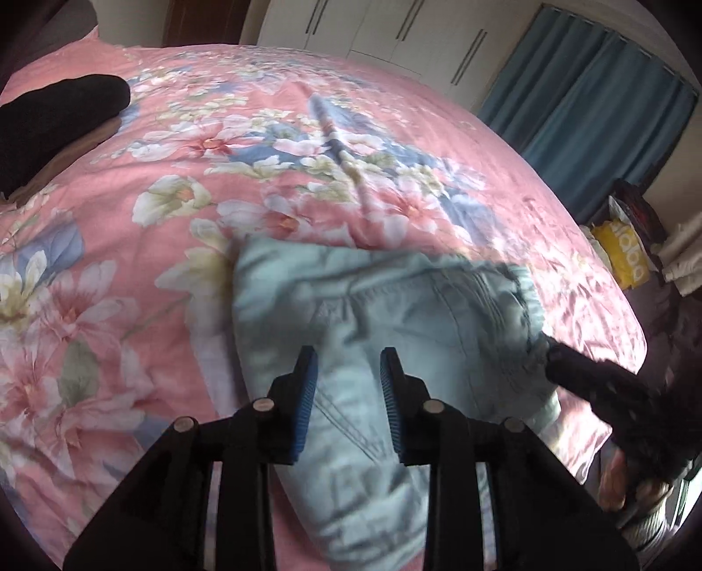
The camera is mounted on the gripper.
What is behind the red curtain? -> The curtain is blue, not red, and what is behind it can't be seen.
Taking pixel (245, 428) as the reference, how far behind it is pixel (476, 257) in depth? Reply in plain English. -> It's 228 mm farther away.
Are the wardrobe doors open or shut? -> The wardrobe doors are shut.
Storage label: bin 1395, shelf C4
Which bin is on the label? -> The label says bin 1395.
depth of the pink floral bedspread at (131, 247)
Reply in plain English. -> It's about 155 mm away.
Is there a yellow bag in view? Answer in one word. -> Yes
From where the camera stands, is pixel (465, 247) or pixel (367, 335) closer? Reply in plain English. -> Pixel (367, 335) is nearer.
